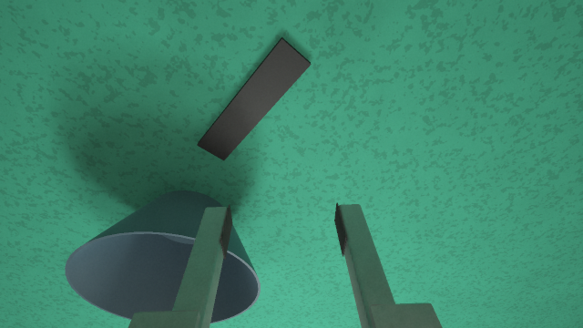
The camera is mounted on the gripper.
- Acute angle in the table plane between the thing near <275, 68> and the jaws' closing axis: 49 deg
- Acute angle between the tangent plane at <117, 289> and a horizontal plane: 64 deg
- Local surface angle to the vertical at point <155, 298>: 26 deg
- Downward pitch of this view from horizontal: 50 deg
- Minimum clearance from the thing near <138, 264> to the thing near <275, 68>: 4 cm
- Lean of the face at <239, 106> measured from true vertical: 90 deg
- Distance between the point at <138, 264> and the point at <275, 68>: 22 cm
